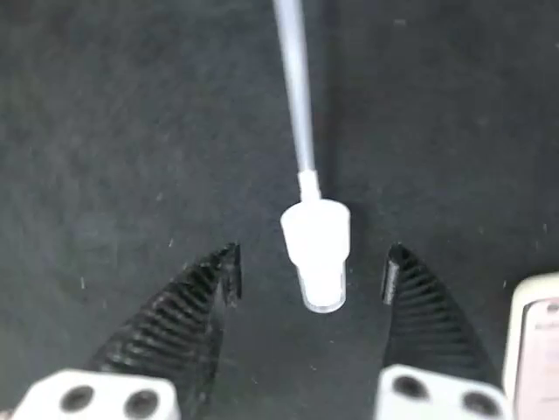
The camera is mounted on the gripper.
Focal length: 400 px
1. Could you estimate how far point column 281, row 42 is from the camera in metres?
0.126
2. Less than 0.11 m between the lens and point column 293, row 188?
no
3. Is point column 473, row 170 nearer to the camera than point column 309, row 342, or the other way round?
point column 473, row 170
